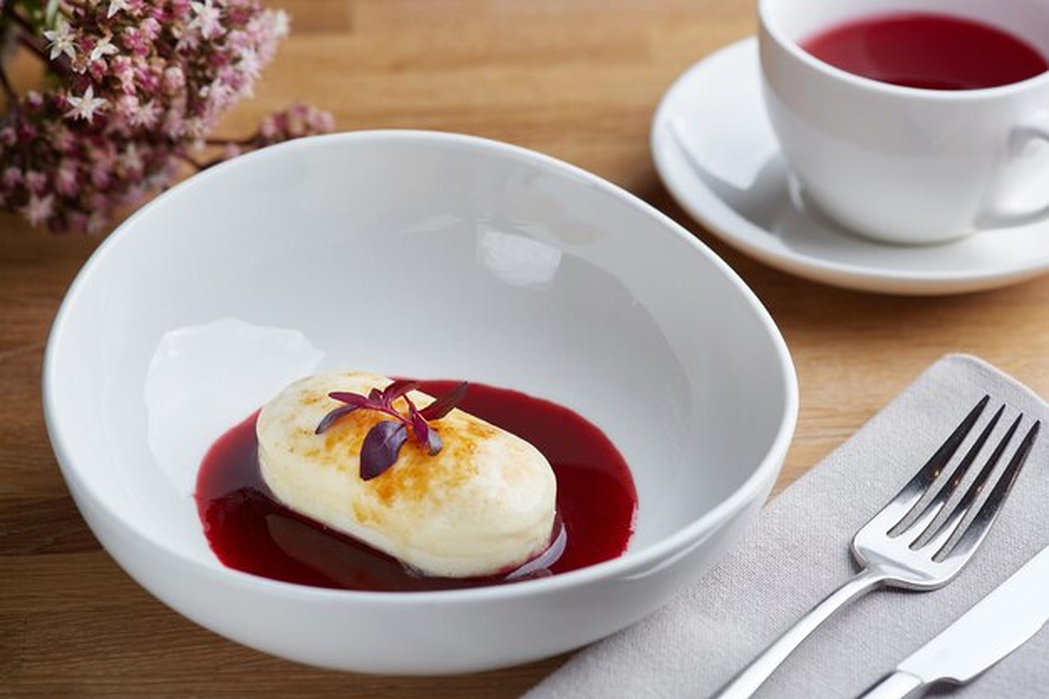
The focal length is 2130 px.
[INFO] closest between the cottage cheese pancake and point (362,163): the cottage cheese pancake
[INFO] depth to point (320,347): 0.618 meters
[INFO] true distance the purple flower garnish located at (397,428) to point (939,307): 0.210 meters
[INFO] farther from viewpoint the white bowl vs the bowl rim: the white bowl
